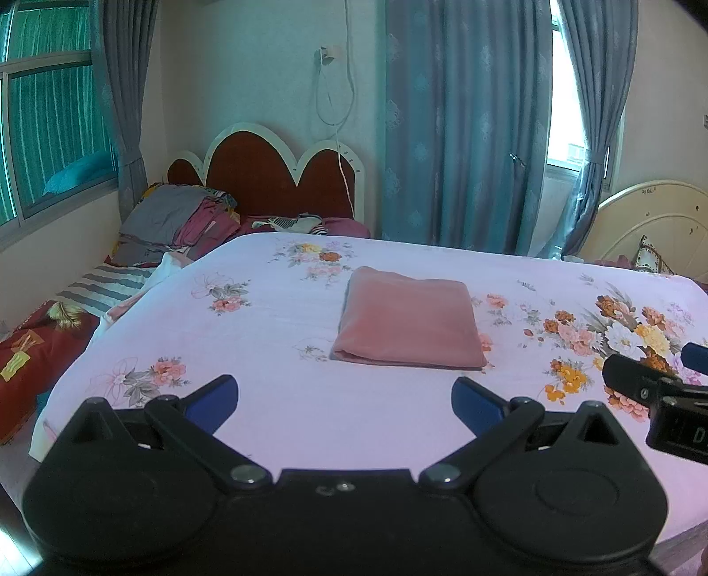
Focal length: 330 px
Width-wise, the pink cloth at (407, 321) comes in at 265 mm.
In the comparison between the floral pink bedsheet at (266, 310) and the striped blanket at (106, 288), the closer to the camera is the floral pink bedsheet.
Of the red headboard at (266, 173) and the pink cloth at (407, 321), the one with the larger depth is the red headboard.
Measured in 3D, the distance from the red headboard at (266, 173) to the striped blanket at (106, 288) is 1147 mm.
